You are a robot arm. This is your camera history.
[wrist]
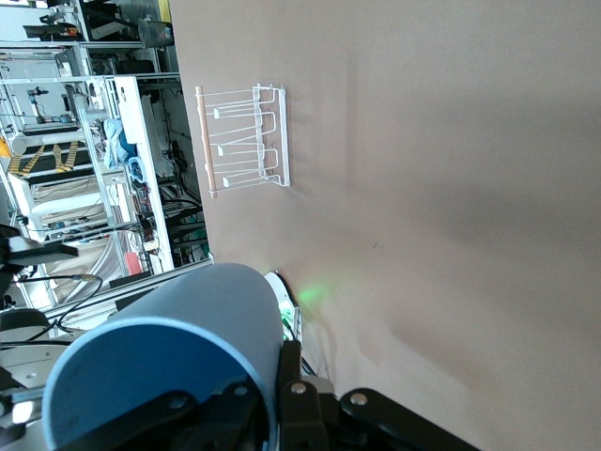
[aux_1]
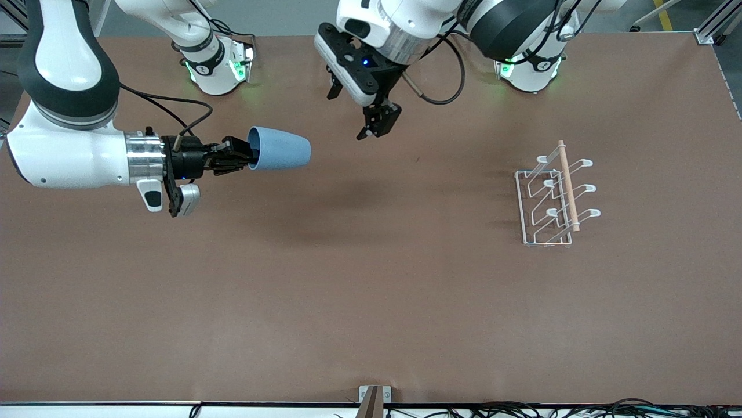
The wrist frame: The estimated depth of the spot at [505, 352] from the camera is 20.5 inches.
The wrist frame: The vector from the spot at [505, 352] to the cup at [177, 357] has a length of 19.8 inches.
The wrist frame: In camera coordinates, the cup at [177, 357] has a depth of 7.3 inches.
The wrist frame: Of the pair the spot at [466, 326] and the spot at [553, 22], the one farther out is the spot at [466, 326].
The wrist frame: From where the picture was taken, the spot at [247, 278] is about 6.7 inches away.
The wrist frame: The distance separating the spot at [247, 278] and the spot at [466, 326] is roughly 19.9 inches.
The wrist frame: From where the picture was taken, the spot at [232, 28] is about 38.6 inches away.
